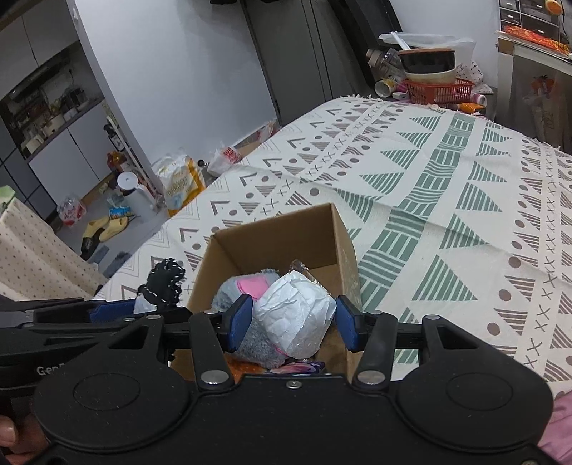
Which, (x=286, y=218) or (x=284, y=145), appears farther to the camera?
(x=284, y=145)

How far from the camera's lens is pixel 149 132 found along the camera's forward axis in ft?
3.783

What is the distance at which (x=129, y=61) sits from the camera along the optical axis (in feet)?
2.967

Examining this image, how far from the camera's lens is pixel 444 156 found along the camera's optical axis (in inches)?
16.58

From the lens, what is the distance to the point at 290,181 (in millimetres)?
475

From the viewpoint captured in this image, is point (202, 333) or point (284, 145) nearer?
point (202, 333)

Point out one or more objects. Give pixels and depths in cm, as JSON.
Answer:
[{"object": "grey-and-pink soft toy", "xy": [250, 286], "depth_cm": 23.9}]

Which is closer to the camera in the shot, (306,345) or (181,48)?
(306,345)

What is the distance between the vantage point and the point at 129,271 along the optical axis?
0.445 meters

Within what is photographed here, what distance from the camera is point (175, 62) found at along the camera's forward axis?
3.537 feet

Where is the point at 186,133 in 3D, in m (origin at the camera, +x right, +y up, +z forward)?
(-0.588, 0.560, 1.303)

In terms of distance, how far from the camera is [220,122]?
4.696 ft

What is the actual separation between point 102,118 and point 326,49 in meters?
1.948

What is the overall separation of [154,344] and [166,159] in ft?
4.358

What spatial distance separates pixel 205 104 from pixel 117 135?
1.866 ft

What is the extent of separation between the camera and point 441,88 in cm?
53.2

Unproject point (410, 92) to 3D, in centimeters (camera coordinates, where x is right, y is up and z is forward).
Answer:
(32.4, 39.8, 61.3)

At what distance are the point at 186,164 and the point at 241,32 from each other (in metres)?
0.902
